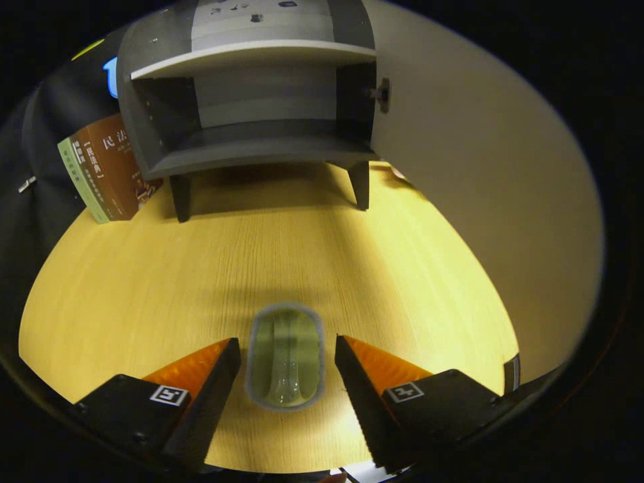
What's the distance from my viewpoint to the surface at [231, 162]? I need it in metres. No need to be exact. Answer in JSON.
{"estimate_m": 0.25}

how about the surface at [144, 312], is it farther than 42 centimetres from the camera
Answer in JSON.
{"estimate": false}

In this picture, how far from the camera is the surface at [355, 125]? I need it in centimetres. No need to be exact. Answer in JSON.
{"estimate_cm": 35}

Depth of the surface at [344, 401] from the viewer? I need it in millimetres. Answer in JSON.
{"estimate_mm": 149}

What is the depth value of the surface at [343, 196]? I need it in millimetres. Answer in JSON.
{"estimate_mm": 396}

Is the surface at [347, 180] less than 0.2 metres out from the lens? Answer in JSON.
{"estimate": false}

